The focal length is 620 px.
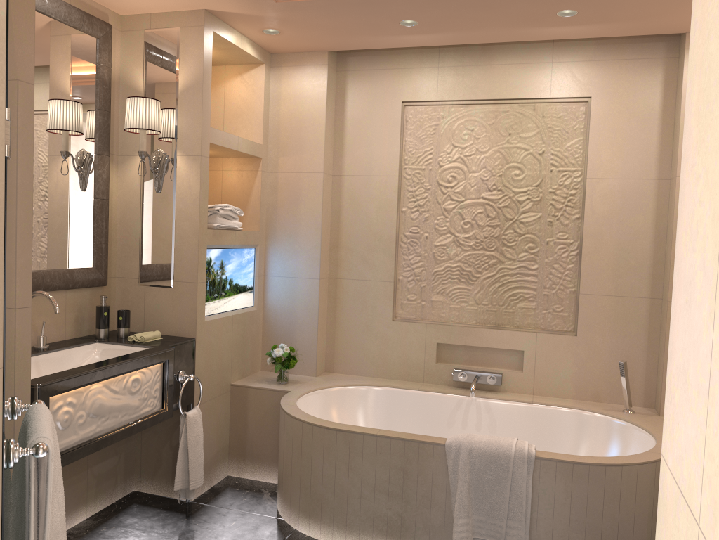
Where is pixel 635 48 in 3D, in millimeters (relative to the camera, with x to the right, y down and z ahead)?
(1485, -1191, 3347)

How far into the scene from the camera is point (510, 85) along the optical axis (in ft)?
11.6

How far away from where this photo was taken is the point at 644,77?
3.34 m

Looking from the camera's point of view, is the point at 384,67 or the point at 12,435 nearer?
the point at 12,435

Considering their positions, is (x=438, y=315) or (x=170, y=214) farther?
(x=438, y=315)

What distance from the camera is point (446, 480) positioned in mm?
2669

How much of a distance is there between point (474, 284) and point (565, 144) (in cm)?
94

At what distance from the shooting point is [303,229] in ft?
12.5

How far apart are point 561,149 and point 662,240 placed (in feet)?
2.40

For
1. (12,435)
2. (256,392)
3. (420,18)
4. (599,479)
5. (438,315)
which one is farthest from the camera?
(438,315)

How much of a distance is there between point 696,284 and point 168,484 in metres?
3.16

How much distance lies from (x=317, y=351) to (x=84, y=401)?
163 cm

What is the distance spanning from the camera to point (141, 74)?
3210 millimetres

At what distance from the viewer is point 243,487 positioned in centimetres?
343

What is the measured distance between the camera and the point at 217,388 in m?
3.41

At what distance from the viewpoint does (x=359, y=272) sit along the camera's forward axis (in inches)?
152

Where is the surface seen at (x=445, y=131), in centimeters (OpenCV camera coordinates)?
(51, -82, 369)

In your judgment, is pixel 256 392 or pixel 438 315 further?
pixel 438 315

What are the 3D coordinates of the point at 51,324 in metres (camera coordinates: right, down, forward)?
(-1.43, 0.25, 2.90)

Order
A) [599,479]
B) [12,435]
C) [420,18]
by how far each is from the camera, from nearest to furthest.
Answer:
1. [12,435]
2. [599,479]
3. [420,18]

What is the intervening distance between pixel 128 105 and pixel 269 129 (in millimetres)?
1016

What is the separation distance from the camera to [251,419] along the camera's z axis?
3.53 m

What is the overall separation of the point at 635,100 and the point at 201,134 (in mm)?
2304
